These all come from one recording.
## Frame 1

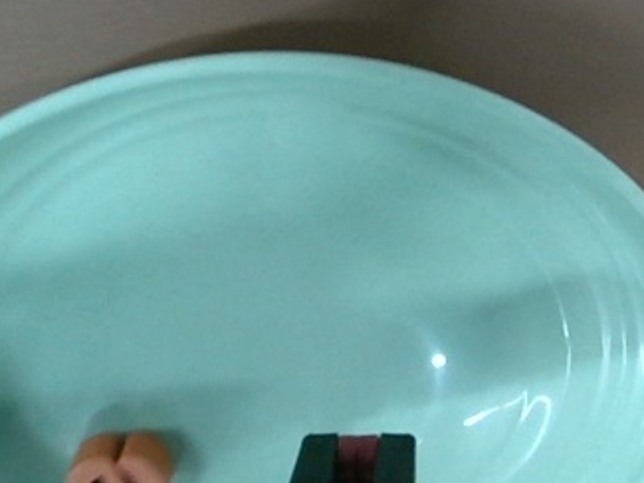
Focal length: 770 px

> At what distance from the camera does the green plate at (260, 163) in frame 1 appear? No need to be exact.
16 centimetres.
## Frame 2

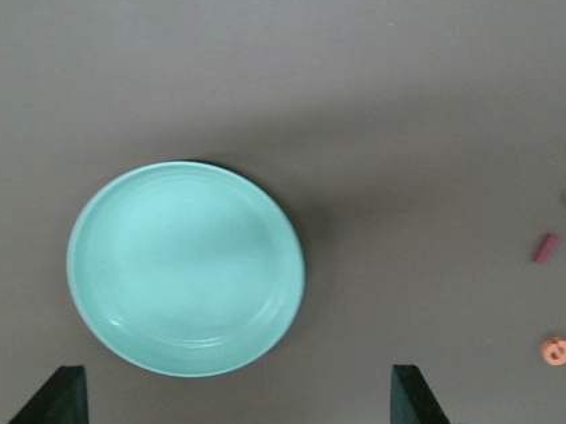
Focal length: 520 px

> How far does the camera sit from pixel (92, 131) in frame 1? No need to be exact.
15 centimetres.
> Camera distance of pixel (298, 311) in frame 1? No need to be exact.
18 centimetres.
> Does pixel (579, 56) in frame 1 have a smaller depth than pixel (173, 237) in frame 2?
Yes.
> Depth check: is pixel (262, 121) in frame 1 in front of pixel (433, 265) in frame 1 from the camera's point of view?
Yes.
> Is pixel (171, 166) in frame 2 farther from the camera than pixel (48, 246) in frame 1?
Yes.
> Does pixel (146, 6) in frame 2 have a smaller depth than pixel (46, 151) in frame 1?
No.
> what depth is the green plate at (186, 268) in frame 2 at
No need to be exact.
46 centimetres.
